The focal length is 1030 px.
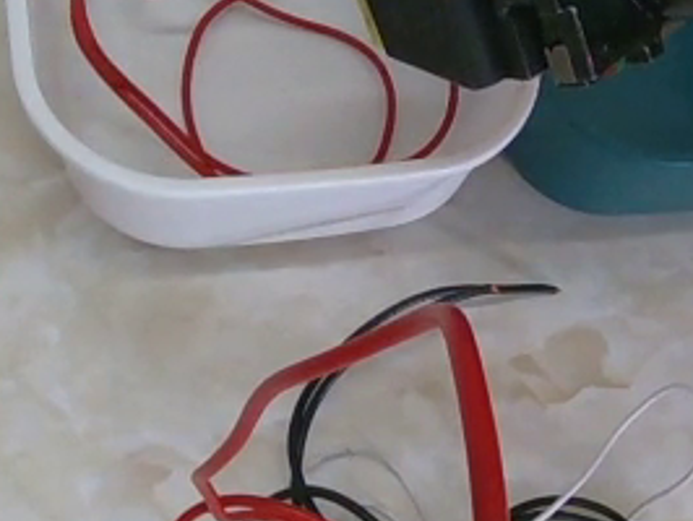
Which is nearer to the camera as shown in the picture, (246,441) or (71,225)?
(246,441)

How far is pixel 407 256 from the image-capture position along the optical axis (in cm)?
37.6

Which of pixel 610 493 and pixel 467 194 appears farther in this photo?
pixel 467 194

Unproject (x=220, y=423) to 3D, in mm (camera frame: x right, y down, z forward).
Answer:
(-39, 52, 338)

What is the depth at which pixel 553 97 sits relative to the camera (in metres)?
0.338

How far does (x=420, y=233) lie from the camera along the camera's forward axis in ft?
1.251

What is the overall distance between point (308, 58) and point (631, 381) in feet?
0.570

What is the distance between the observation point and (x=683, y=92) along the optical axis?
43.1cm

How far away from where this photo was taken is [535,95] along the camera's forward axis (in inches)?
13.05

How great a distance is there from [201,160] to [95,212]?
4.0cm

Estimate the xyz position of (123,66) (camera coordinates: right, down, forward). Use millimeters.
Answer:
(-79, -70, 385)

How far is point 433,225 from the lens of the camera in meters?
0.384

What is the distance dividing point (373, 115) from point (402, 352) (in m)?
0.094

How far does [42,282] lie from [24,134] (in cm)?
5.7

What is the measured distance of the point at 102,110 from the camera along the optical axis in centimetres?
37.5

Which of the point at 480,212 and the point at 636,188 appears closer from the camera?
the point at 636,188

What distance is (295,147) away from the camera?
15.07 inches
